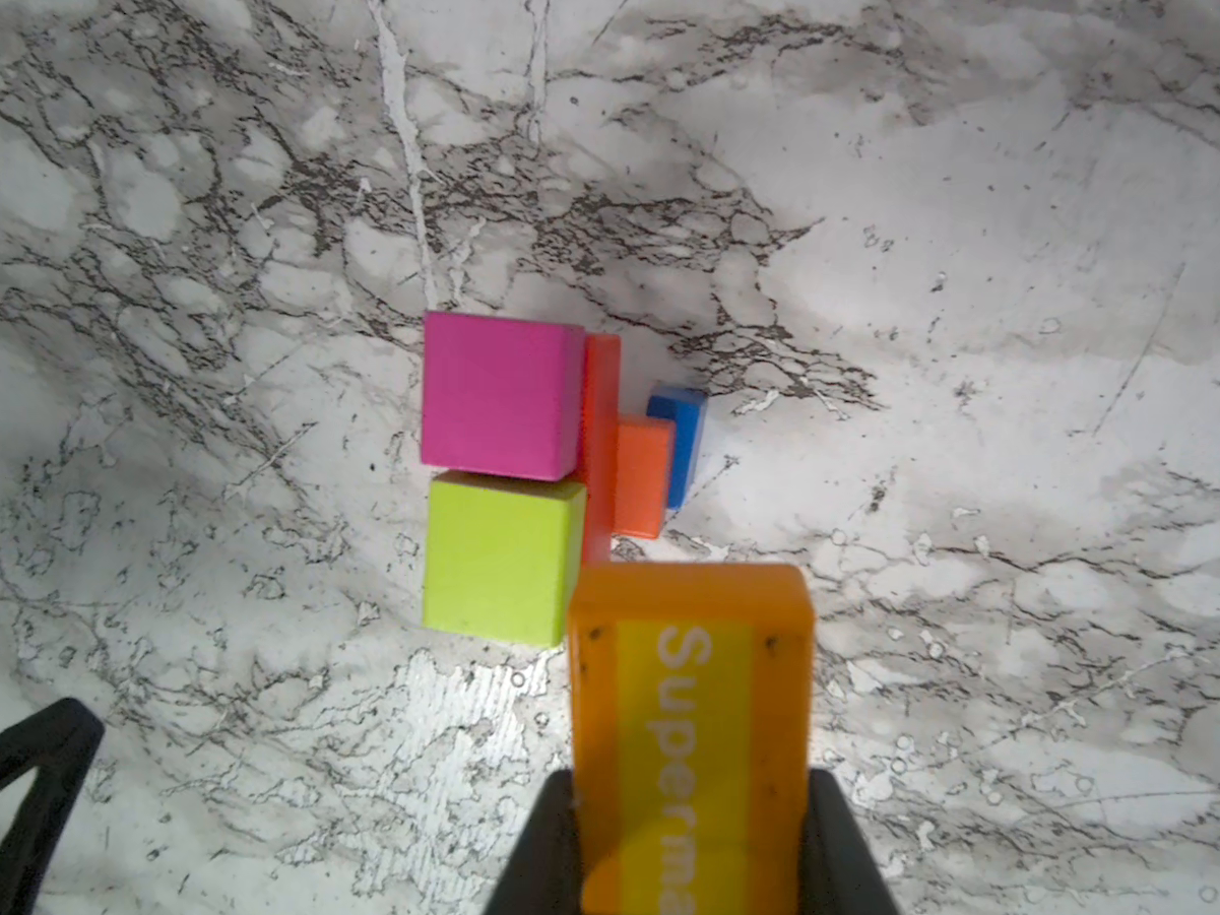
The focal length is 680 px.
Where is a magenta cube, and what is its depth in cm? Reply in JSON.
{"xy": [505, 368], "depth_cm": 13.3}
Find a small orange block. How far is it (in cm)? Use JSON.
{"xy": [647, 436], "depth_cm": 18.1}
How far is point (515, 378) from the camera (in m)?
0.13
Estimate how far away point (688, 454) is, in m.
0.20
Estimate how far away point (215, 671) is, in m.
0.25
